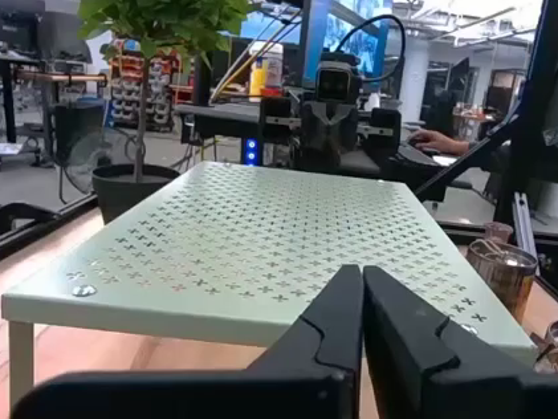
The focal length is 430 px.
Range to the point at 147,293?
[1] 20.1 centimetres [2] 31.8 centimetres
[1] 20.1 centimetres
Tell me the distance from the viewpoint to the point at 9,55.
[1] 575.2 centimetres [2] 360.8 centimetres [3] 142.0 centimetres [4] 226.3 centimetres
[2] 360.8 centimetres
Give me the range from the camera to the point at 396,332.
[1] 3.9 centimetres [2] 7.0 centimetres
[2] 7.0 centimetres
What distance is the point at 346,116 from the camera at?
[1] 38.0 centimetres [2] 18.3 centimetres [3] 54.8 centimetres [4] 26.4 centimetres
[3] 54.8 centimetres
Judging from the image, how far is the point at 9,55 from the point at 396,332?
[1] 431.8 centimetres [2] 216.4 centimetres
[1] 431.8 centimetres
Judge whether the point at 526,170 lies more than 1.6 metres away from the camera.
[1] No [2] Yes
[1] No
